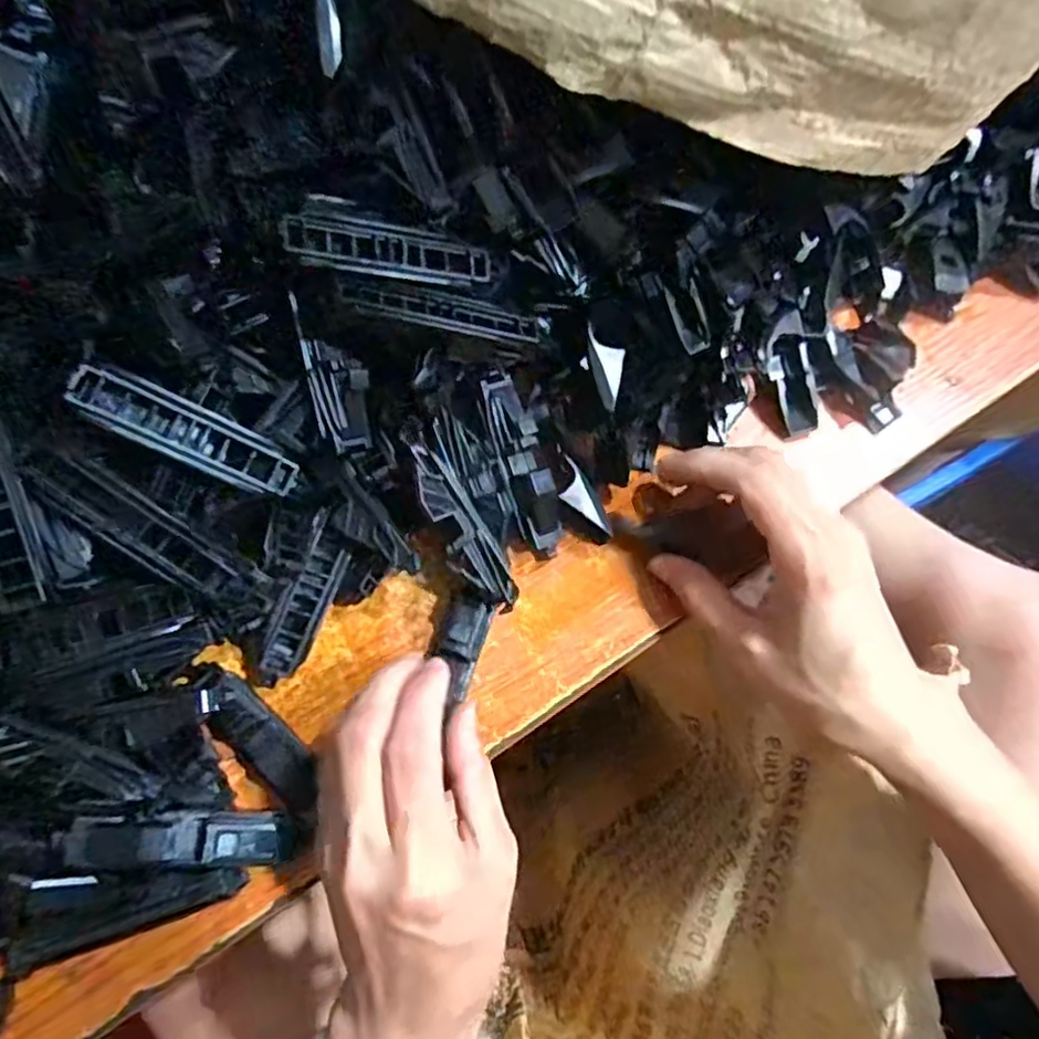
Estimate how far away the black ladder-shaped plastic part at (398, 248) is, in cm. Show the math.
Edge pixels: (281, 233), (492, 266)
Physical size ≈ 7.6 cm
Size in pixels = √((492 - 281)² + (266 - 233)²) = 214 px
Focal length ≈ 700 px
Depth = focal length × physical size / size in pixels = 700 × 7.6 / 214 = 24.9 cm
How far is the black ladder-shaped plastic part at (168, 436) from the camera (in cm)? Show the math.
Edge pixels: (68, 379), (298, 485)
Physical size ≈ 8.8 cm
Size in pixels = √((298 - 68)² + (485 - 379)²) = 253 px
Depth = focal length × physical size / size in pixels = 700 × 8.8 / 253 = 24.3 cm
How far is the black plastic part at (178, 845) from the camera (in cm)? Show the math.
Edge pixels: (58, 842), (298, 834)
Physical size ≈ 8.7 cm
Size in pixels = √((298 - 58)² + (842 - 834)²) = 240 px
Depth = focal length × physical size / size in pixels = 700 × 8.7 / 240 = 25.4 cm
